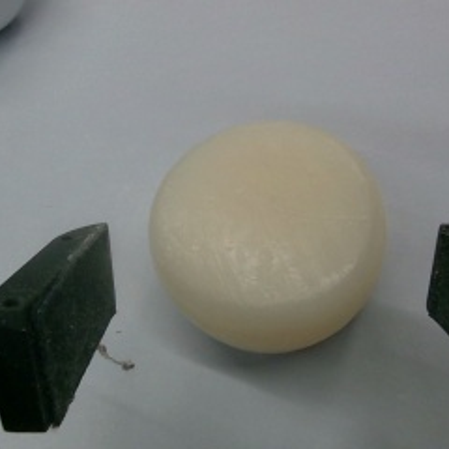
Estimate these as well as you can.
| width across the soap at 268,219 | 6 cm |
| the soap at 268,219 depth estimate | 10 cm |
